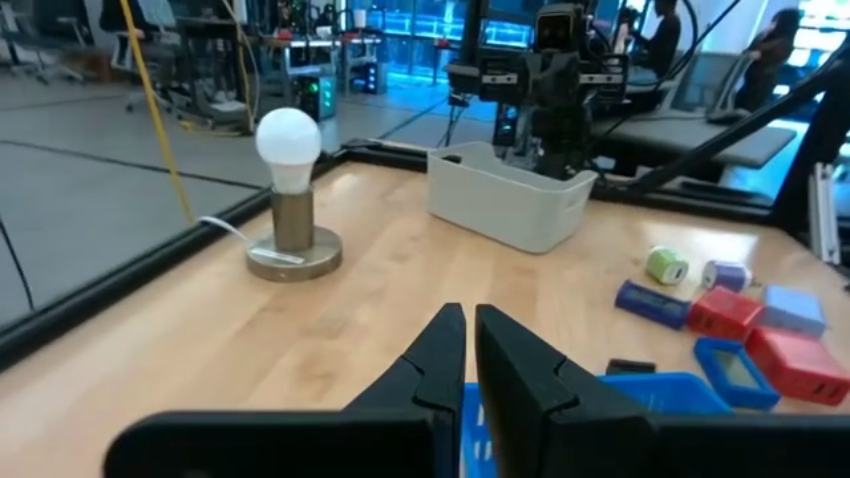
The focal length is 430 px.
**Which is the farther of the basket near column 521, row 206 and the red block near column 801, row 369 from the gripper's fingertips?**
The basket.

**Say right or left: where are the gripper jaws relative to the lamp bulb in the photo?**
Right.

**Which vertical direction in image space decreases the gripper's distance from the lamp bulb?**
Up.

